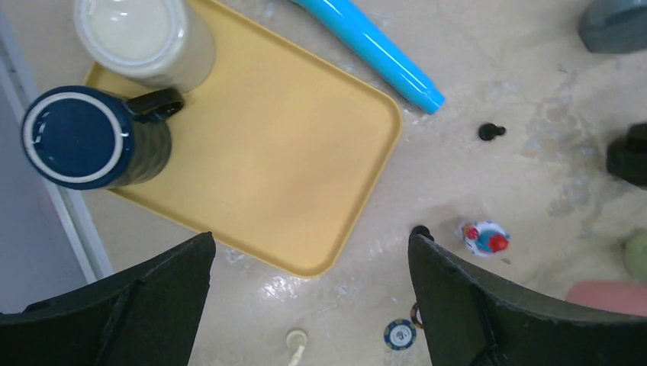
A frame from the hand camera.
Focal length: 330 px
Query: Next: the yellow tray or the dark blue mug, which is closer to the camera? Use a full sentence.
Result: The yellow tray and the dark blue mug differ in depth, and the closer of them is the dark blue mug.
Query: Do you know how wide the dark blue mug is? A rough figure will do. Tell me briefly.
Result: The dark blue mug is roughly 76 mm across.
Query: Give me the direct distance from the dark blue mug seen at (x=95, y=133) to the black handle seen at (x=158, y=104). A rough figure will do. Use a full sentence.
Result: The black handle seen at (x=158, y=104) lies at a distance from the dark blue mug seen at (x=95, y=133) of about 55 mm.
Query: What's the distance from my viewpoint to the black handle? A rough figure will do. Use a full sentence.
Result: The black handle has a depth from the camera of 288 mm.
